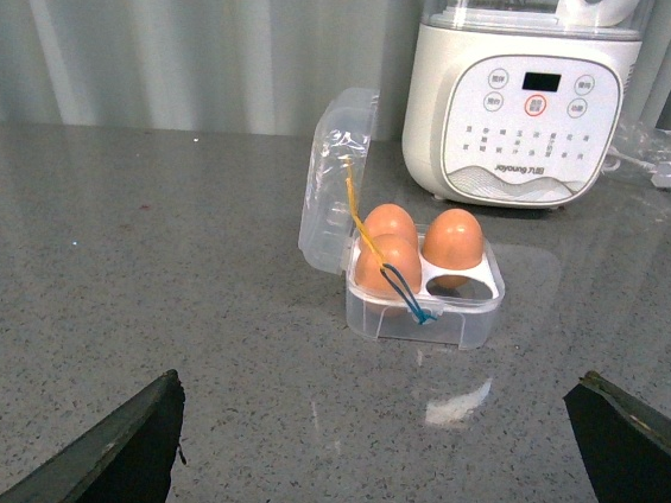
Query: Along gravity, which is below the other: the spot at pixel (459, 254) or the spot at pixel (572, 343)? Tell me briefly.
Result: The one that's lower is the spot at pixel (572, 343).
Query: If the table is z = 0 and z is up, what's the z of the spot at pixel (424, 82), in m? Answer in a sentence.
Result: Relative to the table, the height of the spot at pixel (424, 82) is 0.120 metres.
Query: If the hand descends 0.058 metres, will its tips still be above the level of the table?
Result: Yep
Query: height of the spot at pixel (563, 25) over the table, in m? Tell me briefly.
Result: The spot at pixel (563, 25) is 0.176 metres above the table.
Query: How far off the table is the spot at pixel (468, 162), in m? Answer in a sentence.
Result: Relative to the table, the height of the spot at pixel (468, 162) is 0.060 metres.
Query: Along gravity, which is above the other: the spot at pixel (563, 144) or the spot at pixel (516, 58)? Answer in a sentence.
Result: Of the spot at pixel (563, 144) and the spot at pixel (516, 58), the spot at pixel (516, 58) is higher.
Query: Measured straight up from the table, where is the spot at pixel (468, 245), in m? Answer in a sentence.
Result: Relative to the table, the height of the spot at pixel (468, 245) is 0.050 metres.
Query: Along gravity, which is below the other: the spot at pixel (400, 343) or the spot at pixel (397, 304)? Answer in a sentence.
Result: Of the spot at pixel (400, 343) and the spot at pixel (397, 304), the spot at pixel (400, 343) is lower.
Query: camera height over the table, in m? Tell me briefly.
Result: The camera is 0.195 metres above the table.
